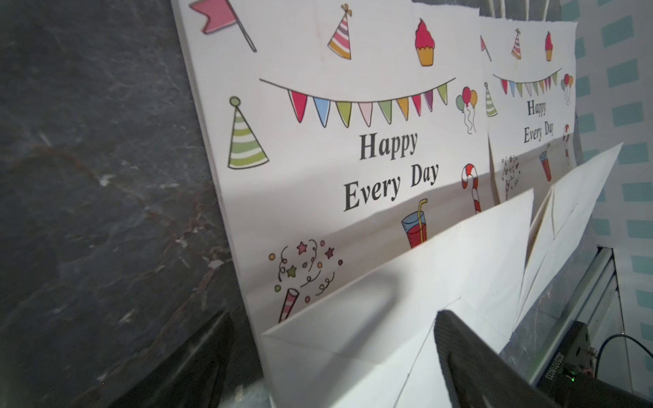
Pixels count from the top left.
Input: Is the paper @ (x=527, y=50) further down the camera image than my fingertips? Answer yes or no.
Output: no
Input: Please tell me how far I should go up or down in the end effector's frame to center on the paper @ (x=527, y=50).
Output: up: 4.3 inches
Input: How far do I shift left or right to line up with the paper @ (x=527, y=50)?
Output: right: 7.8 inches
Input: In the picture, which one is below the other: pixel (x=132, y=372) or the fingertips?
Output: pixel (x=132, y=372)
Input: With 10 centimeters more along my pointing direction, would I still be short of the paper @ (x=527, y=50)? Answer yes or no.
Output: yes
